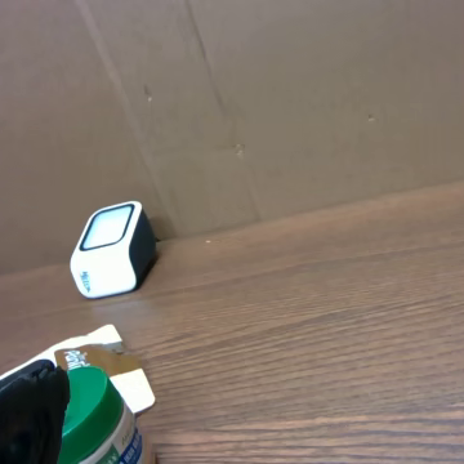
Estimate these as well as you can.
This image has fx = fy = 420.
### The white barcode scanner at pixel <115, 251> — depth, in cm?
Around 55.0 centimetres

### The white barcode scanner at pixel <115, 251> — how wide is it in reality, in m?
Around 0.118 metres

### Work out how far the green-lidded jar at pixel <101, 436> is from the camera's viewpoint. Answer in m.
Around 0.254 metres

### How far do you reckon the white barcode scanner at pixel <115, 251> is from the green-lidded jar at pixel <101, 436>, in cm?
Around 33.0 centimetres

